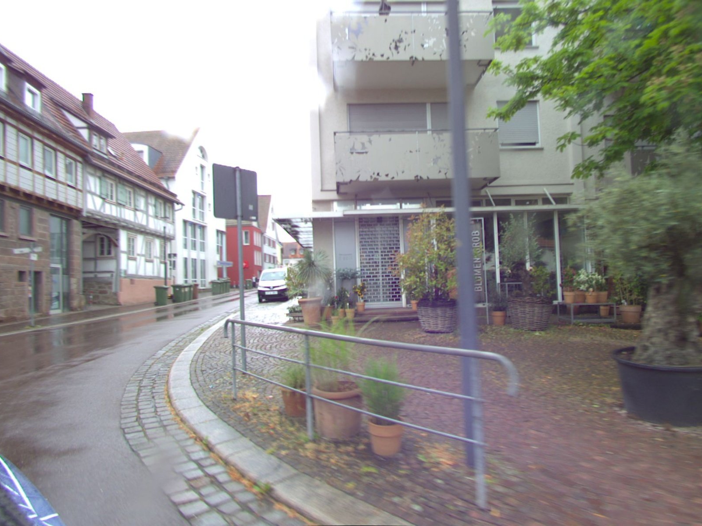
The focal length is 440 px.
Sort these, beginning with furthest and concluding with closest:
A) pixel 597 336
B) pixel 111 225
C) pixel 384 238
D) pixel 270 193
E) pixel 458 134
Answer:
pixel 270 193 > pixel 111 225 > pixel 384 238 > pixel 597 336 > pixel 458 134

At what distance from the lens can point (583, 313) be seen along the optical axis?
29.9 feet

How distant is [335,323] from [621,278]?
6967mm

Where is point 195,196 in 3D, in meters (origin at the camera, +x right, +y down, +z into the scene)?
(-14.27, -6.00, 40.69)

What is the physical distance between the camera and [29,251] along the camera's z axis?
14.5 metres

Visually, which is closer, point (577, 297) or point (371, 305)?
point (577, 297)

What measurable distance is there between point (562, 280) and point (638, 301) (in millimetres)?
2315

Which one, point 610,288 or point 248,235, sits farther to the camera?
point 248,235

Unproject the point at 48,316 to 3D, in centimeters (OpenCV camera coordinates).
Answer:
(-1142, 195, 1677)

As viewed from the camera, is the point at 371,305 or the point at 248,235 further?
the point at 248,235

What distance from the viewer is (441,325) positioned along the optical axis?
26.7ft

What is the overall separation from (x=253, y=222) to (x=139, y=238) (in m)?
35.7

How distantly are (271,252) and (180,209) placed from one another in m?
35.0

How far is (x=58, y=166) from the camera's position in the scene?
19.0m

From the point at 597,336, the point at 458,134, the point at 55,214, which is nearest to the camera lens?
the point at 458,134

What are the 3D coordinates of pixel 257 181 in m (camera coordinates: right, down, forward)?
(-1.39, -1.17, 6.52)

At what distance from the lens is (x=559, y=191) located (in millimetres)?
11884

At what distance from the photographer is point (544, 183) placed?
460 inches

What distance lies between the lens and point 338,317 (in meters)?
10.4

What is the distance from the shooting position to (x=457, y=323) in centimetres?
820

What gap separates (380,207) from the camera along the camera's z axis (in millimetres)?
10639

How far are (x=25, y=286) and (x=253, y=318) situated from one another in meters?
10.4

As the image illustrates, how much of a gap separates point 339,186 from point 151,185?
786 inches
